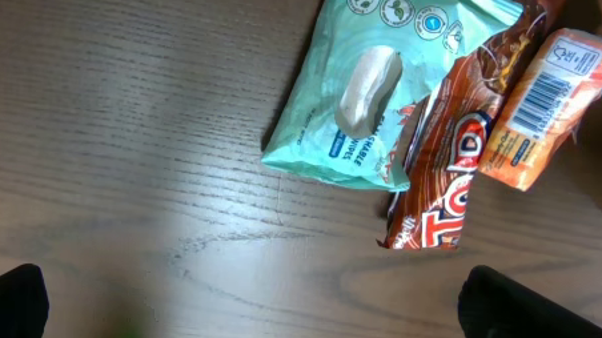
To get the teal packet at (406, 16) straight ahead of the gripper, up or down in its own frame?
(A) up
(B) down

(A) up

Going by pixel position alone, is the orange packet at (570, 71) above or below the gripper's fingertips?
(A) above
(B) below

(A) above

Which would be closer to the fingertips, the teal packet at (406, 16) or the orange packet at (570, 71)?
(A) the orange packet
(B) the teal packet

(B) the teal packet

